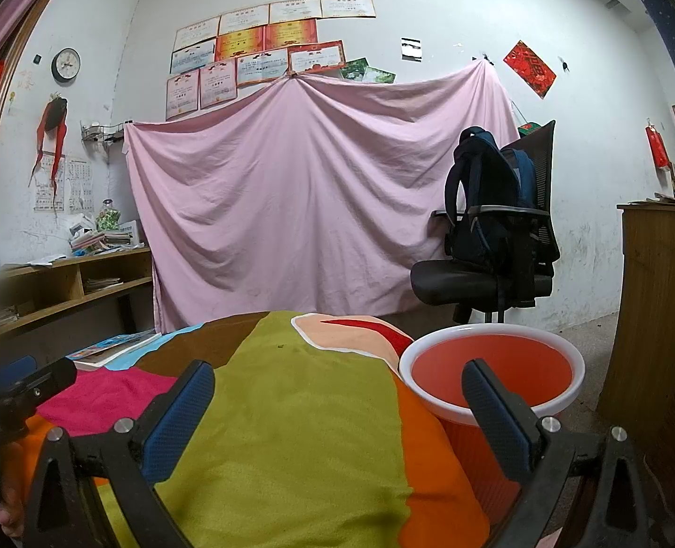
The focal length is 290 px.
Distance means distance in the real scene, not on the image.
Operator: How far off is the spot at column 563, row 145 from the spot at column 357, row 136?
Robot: ~1.246 meters
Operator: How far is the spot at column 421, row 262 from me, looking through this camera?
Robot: ~1.155 meters
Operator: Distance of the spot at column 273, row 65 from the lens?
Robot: ~1.131 meters
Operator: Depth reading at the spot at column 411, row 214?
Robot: ~1.216 meters
